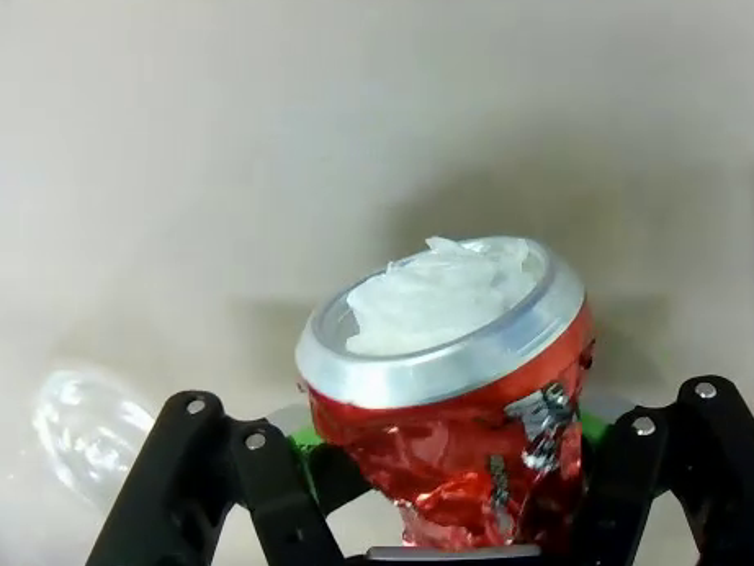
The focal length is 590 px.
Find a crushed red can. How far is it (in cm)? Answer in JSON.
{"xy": [462, 427], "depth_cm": 9.5}
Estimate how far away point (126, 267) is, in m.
0.164
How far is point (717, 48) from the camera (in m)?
0.140
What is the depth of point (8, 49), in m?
0.150
